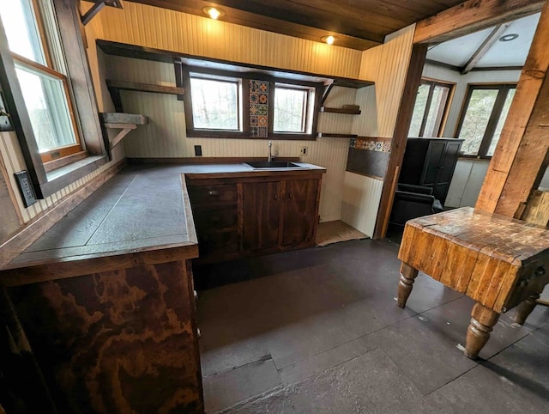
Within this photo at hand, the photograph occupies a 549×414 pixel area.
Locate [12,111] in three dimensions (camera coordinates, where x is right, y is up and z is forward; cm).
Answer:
(-91, 33, 77)

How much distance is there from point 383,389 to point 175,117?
2.81m

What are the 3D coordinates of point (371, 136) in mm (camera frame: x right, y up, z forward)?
(1274, 923, 2934)

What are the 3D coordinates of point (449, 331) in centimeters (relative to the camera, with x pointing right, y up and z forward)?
(127, -90, 162)

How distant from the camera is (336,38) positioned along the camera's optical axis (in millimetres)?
2543

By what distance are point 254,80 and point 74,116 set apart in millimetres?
1775

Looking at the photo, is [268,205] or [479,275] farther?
[268,205]

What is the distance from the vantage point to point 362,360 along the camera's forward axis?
1.38 meters

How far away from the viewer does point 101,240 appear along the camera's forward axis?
0.80m

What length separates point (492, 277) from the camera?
3.94ft

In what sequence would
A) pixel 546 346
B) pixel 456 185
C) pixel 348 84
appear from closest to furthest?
pixel 546 346
pixel 348 84
pixel 456 185

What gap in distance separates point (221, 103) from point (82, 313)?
240 cm

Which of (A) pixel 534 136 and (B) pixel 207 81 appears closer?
(A) pixel 534 136

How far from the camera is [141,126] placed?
228 cm

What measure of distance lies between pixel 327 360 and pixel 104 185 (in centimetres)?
184

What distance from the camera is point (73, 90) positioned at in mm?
1410

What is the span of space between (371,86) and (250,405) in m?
3.38

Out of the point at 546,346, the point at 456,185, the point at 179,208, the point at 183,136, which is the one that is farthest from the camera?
the point at 456,185

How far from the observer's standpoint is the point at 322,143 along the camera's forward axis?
3154 millimetres

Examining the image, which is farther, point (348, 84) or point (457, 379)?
point (348, 84)

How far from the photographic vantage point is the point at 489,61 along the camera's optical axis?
3668 millimetres

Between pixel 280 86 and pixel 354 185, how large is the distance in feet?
5.59

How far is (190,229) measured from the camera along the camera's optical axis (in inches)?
35.7
